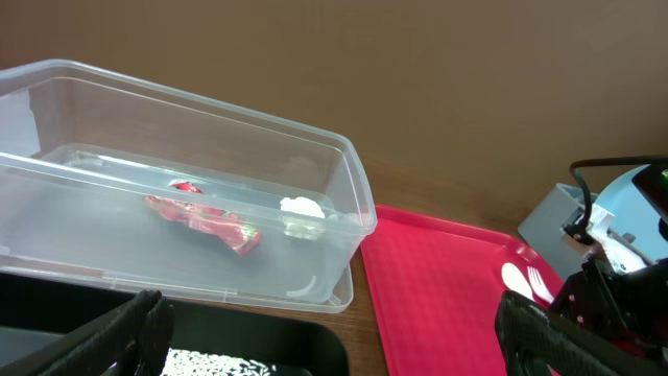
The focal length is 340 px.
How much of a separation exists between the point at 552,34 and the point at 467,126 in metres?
0.194

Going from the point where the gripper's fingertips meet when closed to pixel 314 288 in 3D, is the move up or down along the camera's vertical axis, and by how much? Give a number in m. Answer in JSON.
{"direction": "down", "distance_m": 0.053}

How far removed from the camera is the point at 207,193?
0.390 metres

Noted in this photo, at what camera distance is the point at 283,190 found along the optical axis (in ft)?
1.419

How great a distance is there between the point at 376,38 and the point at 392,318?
41.5cm

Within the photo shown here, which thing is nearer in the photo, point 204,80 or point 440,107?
point 204,80

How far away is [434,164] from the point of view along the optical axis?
2.159 feet

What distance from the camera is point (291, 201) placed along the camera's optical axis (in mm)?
372

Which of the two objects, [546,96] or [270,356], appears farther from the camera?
[546,96]

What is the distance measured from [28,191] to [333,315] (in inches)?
9.53

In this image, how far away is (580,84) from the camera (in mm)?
601

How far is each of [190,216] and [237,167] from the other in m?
0.186

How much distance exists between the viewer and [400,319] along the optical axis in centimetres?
33.0

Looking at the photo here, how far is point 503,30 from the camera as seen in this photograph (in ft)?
1.777

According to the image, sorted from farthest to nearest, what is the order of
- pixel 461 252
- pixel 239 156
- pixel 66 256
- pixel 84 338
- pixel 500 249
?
pixel 500 249 > pixel 461 252 > pixel 239 156 > pixel 66 256 > pixel 84 338

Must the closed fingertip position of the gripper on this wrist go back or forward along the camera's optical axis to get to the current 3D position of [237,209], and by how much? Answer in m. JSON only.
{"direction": "forward", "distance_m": 0.134}

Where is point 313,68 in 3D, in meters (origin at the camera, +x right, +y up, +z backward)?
(-0.034, 0.195, -0.546)

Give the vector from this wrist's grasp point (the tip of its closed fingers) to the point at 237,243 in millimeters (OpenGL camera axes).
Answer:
(-71, -7, -156)

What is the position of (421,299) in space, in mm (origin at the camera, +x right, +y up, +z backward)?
(92, -118, -361)

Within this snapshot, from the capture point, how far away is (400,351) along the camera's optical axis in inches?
11.73

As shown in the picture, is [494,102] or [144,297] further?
[494,102]

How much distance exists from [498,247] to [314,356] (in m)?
0.371

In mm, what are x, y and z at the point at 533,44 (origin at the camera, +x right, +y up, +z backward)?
(331, 241, -558)

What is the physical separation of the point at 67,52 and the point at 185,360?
517mm

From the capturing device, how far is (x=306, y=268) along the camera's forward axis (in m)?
0.275

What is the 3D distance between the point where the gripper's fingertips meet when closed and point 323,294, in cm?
21.6

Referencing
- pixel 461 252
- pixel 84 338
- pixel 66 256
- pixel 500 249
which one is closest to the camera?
pixel 84 338
